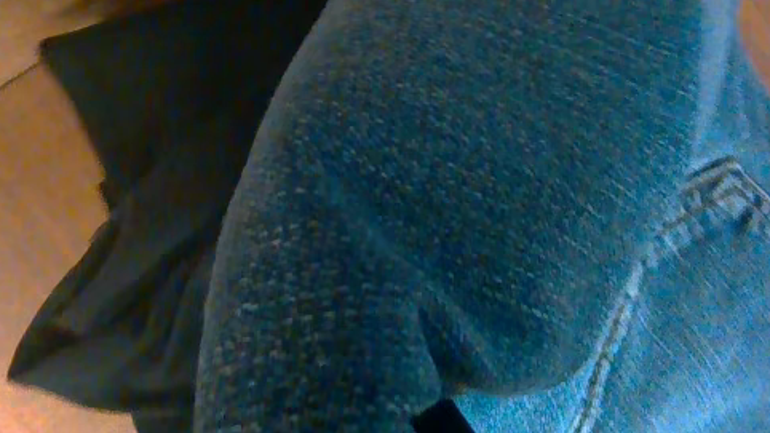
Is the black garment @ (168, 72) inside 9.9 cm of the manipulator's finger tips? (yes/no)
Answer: no
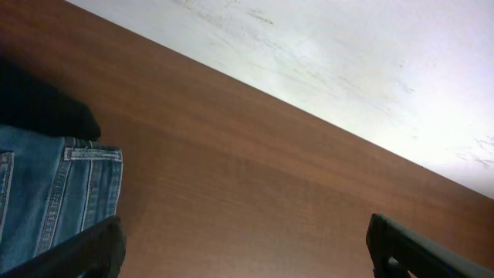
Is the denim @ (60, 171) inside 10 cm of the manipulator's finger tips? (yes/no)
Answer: no
